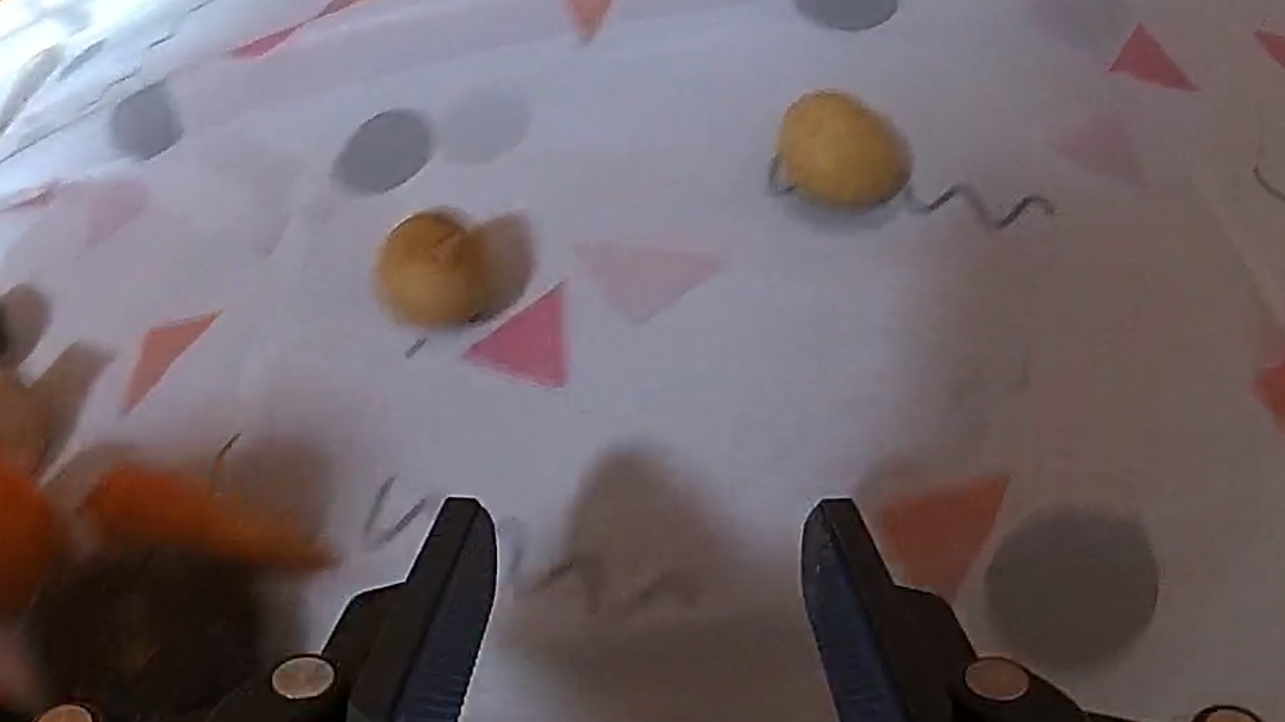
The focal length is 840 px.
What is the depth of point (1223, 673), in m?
0.104
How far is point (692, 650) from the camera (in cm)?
12.9
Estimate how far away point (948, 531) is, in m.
0.134
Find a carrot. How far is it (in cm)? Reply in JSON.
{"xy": [141, 508], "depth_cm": 14.5}
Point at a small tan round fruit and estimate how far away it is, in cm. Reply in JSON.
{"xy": [841, 153], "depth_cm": 17.6}
